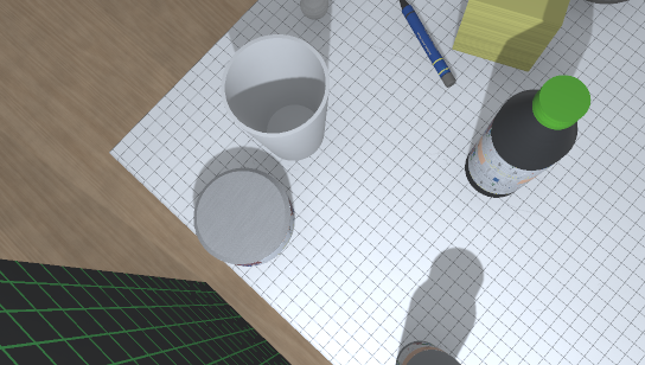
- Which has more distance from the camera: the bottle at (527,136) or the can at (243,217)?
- the can
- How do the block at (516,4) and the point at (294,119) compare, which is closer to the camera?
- the block at (516,4)
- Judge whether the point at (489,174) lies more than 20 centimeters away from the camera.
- yes
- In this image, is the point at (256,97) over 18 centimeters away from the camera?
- yes
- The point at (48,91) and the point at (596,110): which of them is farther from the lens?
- the point at (48,91)
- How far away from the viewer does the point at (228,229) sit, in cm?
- 42 centimeters
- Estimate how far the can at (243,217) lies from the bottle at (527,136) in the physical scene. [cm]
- 23 centimeters
